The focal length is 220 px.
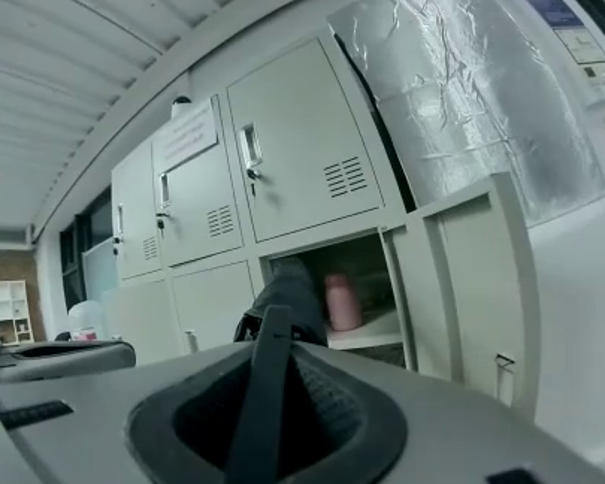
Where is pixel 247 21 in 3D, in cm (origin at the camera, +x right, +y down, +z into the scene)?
(-27.6, -124.1, 91.9)

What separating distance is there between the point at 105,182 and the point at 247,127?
243.1cm

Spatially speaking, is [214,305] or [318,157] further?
[214,305]

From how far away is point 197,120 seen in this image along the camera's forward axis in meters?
0.515

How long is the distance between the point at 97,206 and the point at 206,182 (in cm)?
289.7

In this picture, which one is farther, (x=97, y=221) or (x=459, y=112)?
(x=97, y=221)

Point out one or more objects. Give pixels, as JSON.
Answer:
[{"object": "umbrella", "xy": [286, 287]}]

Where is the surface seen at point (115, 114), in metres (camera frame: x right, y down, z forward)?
(-1.465, -1.017, 1.275)

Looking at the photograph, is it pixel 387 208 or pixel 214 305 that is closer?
pixel 387 208

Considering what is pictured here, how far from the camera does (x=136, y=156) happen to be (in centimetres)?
61.9

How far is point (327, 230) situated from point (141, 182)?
619 mm

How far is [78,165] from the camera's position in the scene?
5.075ft

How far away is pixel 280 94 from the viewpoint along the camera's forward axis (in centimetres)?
43.9

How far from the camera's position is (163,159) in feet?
1.813

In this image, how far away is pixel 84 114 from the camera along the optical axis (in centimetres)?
119.0

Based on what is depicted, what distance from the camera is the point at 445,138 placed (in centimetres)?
38.1

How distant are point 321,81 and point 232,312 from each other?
53.7 centimetres

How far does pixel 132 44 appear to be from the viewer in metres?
0.885
